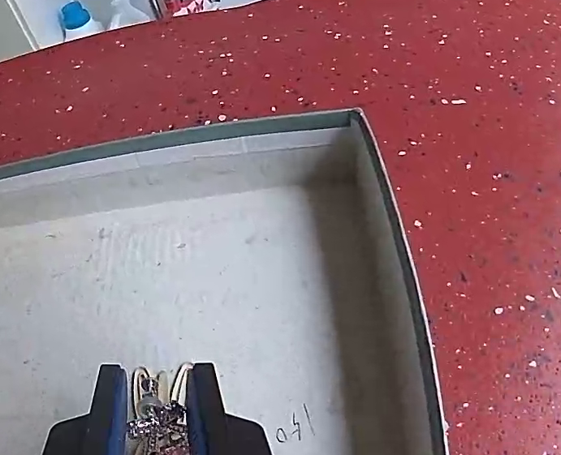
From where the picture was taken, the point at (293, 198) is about 20 cm away.
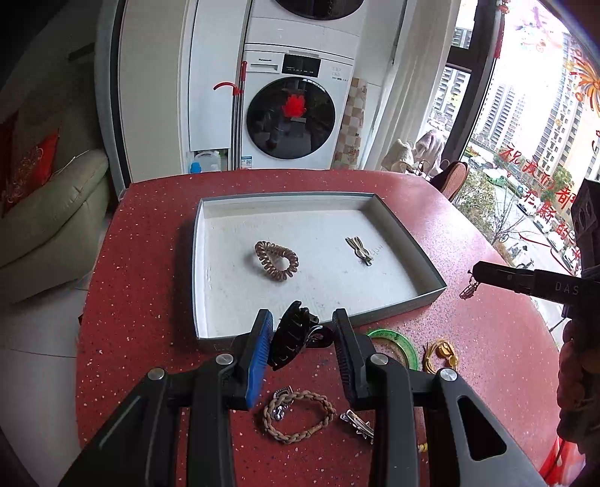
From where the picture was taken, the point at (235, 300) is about 24 cm away.
